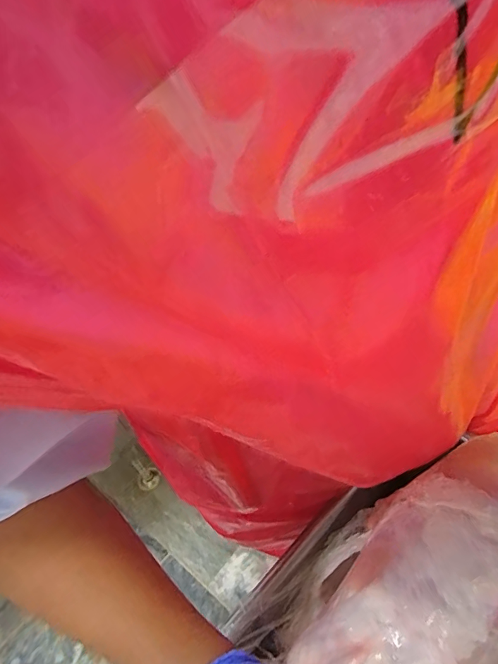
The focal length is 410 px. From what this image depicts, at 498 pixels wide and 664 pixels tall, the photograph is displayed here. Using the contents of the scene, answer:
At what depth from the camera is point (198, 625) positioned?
0.24 m

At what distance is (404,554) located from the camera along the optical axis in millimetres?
215

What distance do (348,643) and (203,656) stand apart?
0.09 m

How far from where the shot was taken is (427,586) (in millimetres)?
195

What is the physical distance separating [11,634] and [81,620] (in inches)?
43.81

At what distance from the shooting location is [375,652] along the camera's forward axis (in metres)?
0.20

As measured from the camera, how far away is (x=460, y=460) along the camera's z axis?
272 mm

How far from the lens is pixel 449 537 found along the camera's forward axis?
0.21 metres

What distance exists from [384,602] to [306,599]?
26.7cm

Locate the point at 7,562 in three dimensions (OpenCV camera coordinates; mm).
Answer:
(-140, 143, 263)

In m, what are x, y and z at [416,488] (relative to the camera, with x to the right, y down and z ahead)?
(0.120, 0.110, 0.261)

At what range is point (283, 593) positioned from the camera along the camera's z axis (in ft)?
1.36

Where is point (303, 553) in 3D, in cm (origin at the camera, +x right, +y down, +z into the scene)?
(6.8, 24.9, 43.2)

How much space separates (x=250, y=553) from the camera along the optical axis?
108.3 cm

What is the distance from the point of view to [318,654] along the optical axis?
0.691 ft
